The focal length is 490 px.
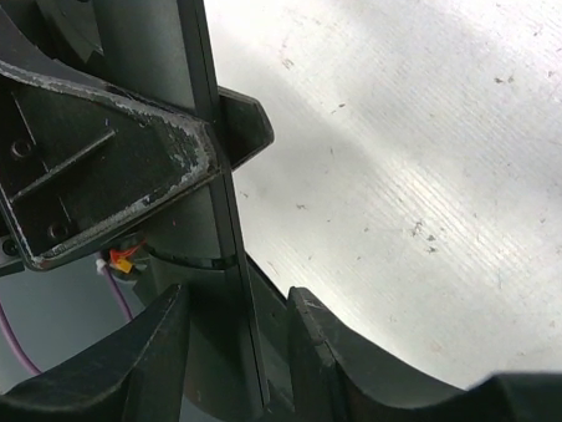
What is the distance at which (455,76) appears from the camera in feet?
0.99

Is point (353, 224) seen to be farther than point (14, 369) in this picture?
No

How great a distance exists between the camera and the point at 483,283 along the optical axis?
31.1 cm

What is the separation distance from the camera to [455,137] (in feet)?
1.01

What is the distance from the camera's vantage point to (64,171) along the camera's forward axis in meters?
0.15

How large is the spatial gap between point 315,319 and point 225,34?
0.32 meters

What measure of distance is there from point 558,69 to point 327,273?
19.2 centimetres

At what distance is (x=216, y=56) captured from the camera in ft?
1.29

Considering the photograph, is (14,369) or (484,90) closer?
(484,90)

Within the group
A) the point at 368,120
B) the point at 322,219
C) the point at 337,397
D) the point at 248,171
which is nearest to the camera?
the point at 337,397

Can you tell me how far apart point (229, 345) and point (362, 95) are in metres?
0.23

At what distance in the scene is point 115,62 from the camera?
5.33 inches

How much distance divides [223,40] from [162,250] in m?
0.28

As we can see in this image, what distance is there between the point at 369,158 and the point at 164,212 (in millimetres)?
221

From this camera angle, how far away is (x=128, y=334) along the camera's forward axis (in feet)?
0.32

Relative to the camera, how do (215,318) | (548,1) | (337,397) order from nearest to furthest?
(337,397), (215,318), (548,1)

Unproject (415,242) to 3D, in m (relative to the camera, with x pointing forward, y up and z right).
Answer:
(0.330, -0.021, 0.089)

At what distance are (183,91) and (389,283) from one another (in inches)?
10.06

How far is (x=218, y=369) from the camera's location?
15.1 cm

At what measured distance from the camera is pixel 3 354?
2.230ft

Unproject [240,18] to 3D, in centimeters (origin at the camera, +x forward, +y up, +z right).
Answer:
(37.7, 14.6, -3.1)

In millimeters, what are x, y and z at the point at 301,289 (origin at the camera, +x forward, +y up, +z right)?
(142, -23, 6)

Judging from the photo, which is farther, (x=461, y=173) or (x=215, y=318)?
(x=461, y=173)
